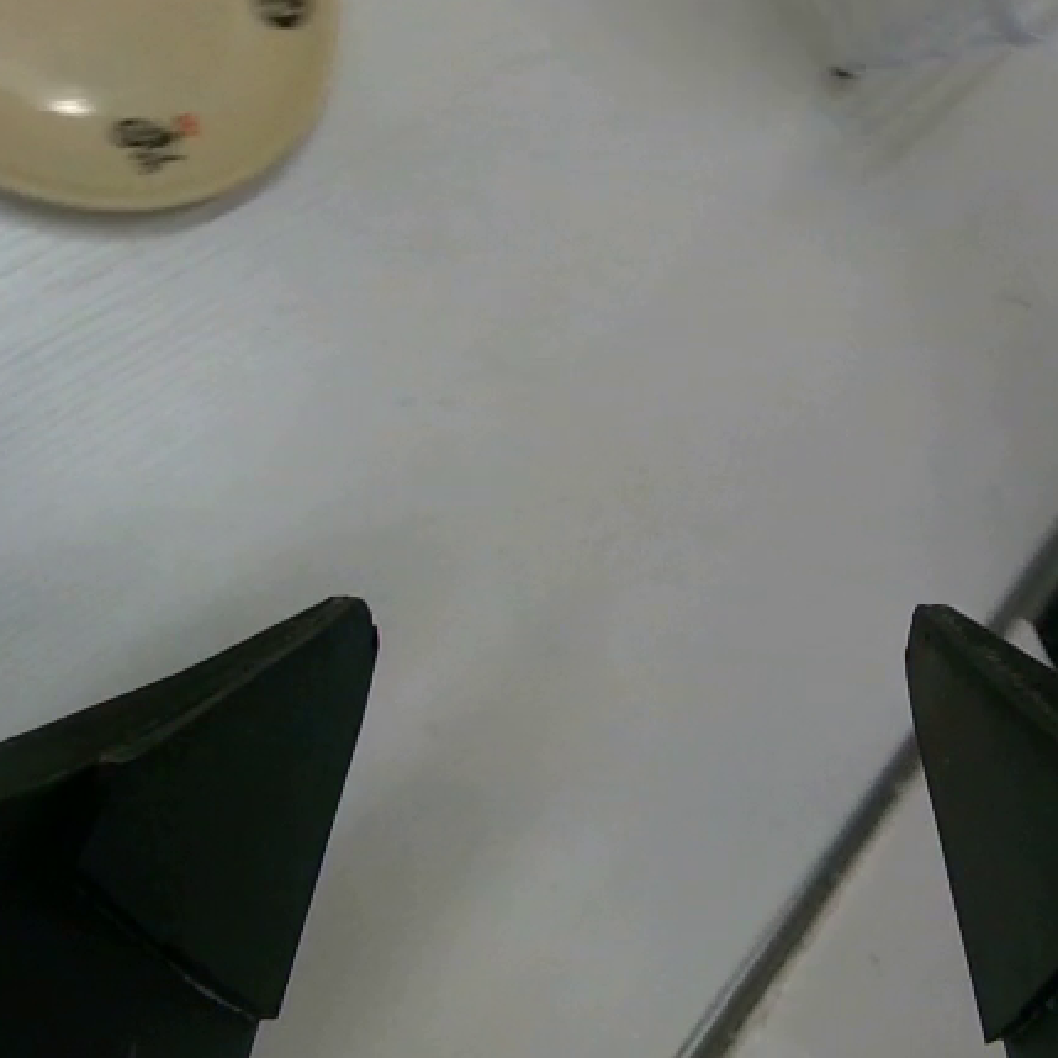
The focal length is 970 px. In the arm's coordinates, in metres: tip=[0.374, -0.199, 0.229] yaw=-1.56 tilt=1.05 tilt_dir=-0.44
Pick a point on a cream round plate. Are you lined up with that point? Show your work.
Cream round plate: at (99, 60)
Spot straight below the gripper: (265, 572)
Error right in the image ≈ -0.052 m
Error up in the image ≈ 0.158 m
Image right, in the arm's axes = (cos(yaw), sin(yaw)) = (cos(-1.56), sin(-1.56)) = (0.011, -1.000)
Image up, in the arm's axes = (-sin(yaw), cos(yaw)) = (1.000, 0.011)
Move = error right · image right + error up · image up = -0.052 · (0.011, -1.000) + 0.158 · (1.000, 0.011) = (0.157, 0.054) m
Target = tip + move = (0.374, -0.199) + (0.157, 0.054) = (0.531, -0.145) m
Distance to move = √(0.157² + 0.054²) = 0.166 m
Lined up (within 0.02 m)? 0.166 ≥ 0.02, so no
